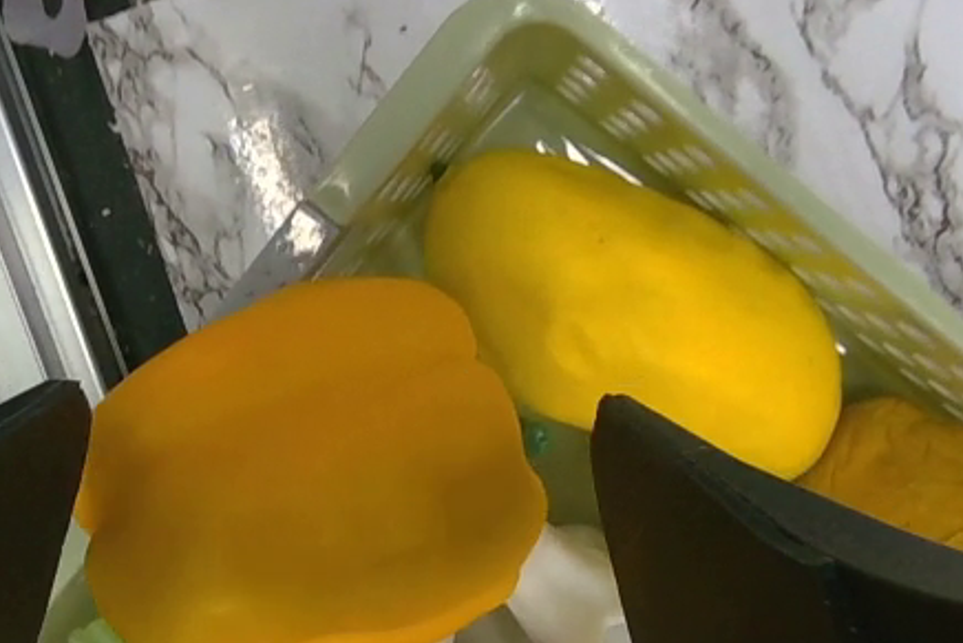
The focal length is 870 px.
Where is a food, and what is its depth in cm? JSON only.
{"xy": [595, 286], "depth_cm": 20.2}
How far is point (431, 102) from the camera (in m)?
0.177
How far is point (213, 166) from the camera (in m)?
0.271
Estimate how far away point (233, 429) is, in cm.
14.4
